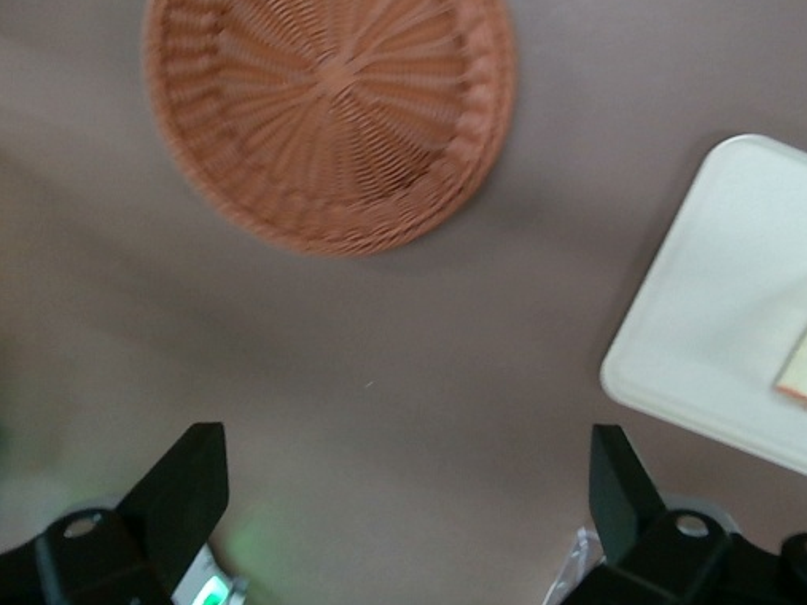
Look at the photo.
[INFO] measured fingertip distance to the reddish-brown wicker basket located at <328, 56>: 42 centimetres
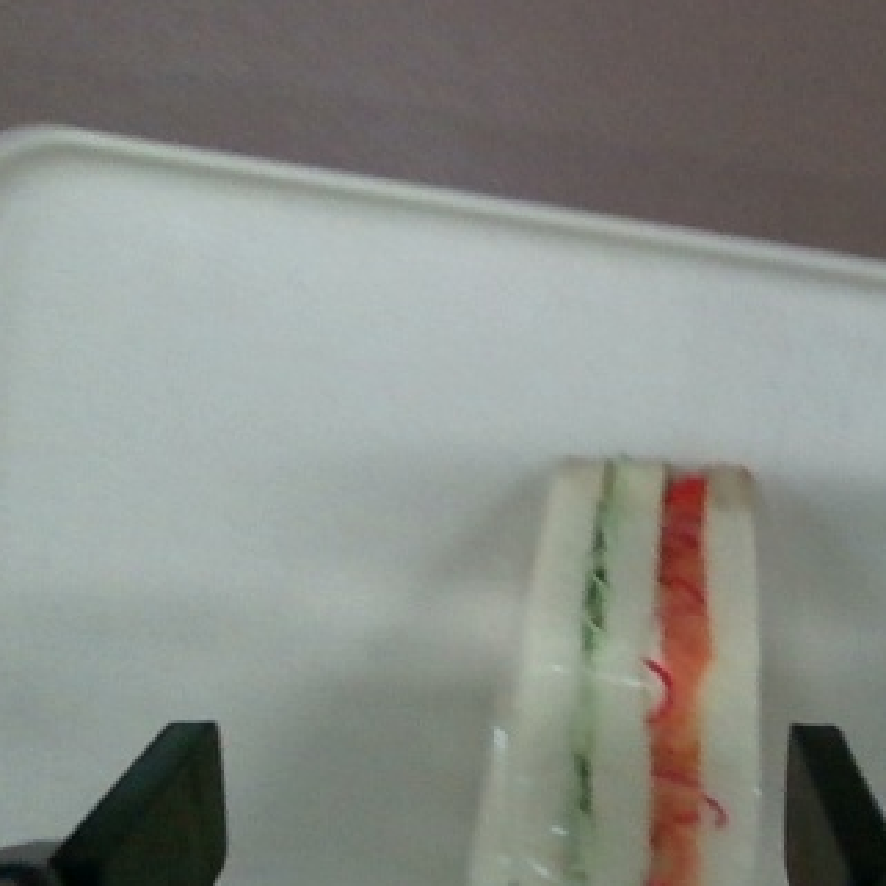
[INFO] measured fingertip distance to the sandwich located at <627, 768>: 5 centimetres
